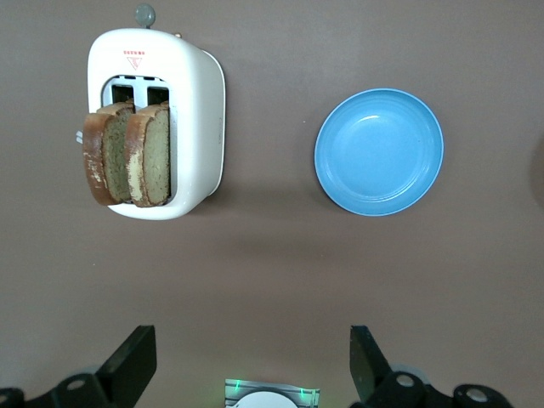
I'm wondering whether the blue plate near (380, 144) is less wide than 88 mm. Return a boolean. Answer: False
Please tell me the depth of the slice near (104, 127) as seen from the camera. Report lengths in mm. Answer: 323 mm
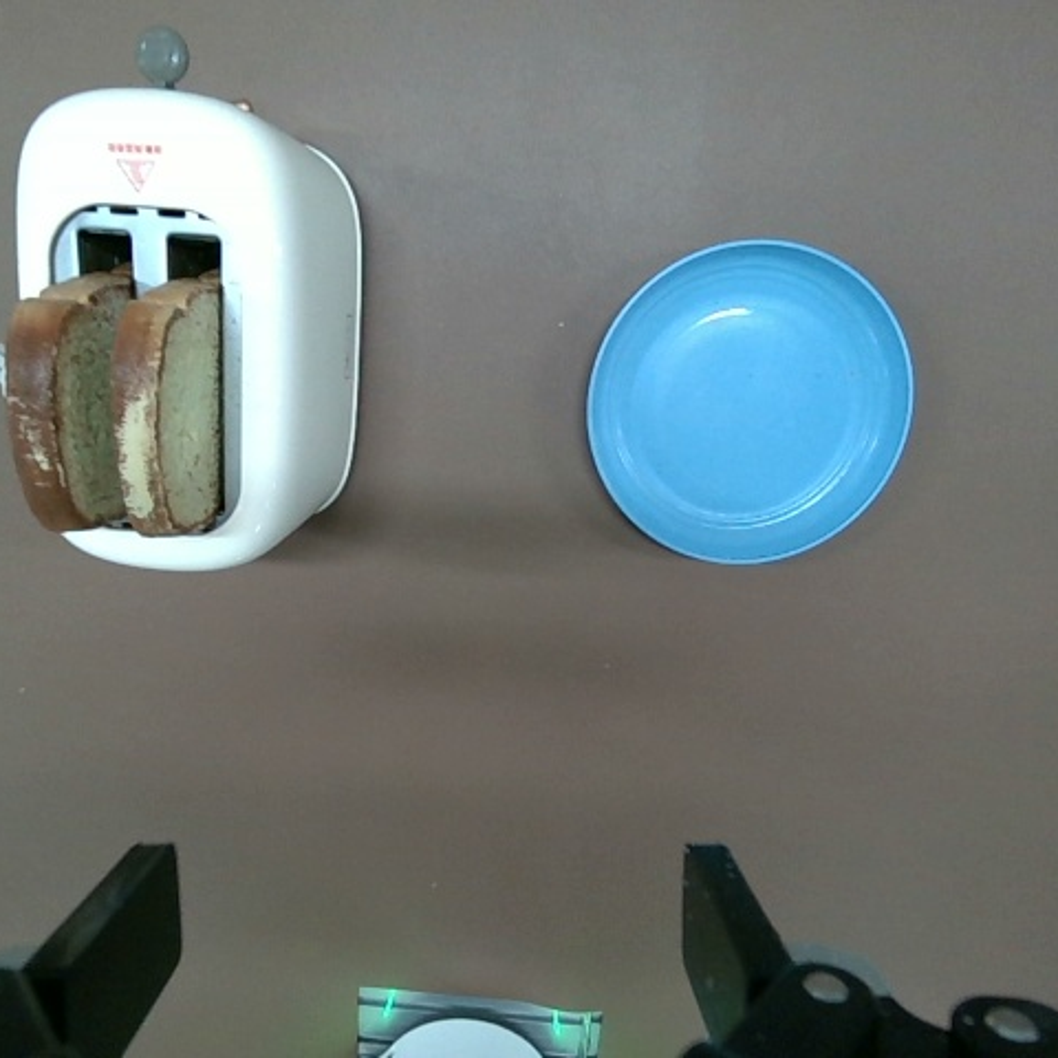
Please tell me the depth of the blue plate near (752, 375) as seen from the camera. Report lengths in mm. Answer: 536 mm
